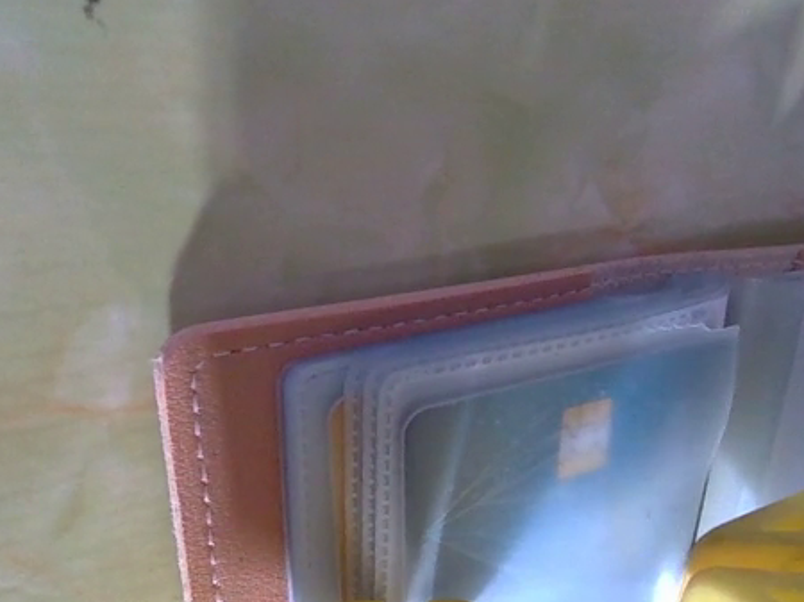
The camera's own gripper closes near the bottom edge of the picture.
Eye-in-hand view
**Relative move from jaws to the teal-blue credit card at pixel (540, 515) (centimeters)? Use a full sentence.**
Reaching the teal-blue credit card at pixel (540, 515) means the fingers travel 1.8 cm to the right, 0.9 cm up and 0.6 cm forward.

